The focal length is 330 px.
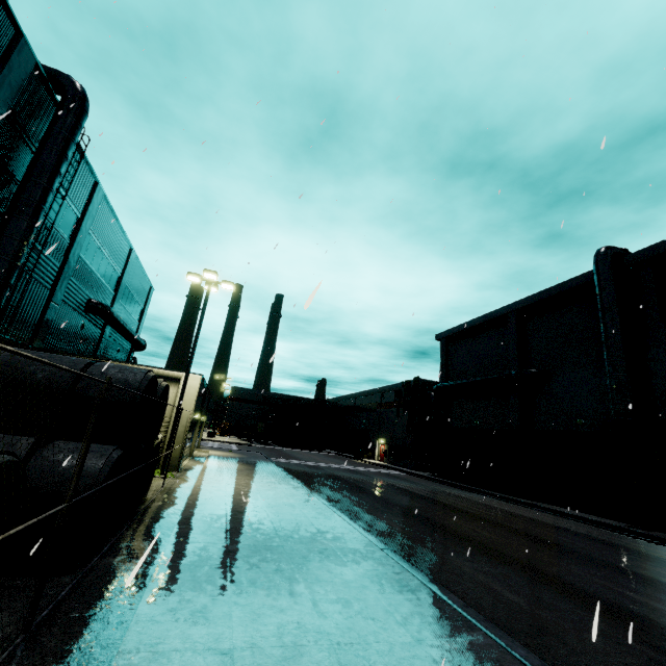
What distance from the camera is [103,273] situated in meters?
23.2

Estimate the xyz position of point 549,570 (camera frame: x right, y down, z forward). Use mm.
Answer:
(6088, 6672, 9344)

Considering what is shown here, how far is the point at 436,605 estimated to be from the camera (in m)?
5.78

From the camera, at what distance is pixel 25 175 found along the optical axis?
1273 cm

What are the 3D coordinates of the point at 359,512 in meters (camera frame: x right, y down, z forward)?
(1.09, 7.40, 13.73)

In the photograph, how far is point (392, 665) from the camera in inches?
160

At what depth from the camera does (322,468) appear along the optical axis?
2984 centimetres

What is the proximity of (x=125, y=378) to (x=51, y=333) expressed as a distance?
49.8ft

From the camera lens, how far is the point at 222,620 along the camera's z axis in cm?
452

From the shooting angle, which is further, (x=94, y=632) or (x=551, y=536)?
(x=551, y=536)

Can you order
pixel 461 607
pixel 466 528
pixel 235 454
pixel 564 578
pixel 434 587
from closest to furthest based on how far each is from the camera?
pixel 461 607
pixel 434 587
pixel 564 578
pixel 466 528
pixel 235 454

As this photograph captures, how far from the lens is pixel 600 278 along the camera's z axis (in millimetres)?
21141

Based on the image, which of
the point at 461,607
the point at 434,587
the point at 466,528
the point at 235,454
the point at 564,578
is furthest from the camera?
the point at 235,454

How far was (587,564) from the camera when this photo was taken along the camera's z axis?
10430 mm

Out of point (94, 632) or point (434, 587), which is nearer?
point (94, 632)

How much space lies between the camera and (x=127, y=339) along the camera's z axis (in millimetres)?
28344

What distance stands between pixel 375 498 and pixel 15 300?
19.5 metres

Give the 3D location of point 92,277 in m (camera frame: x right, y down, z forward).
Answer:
(-15.51, -3.58, 21.44)

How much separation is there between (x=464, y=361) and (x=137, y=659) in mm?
35409

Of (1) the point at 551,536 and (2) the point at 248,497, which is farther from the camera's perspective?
(1) the point at 551,536

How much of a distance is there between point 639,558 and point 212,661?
1567cm

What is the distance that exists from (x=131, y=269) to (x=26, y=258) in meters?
13.5

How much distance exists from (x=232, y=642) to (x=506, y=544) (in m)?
11.0
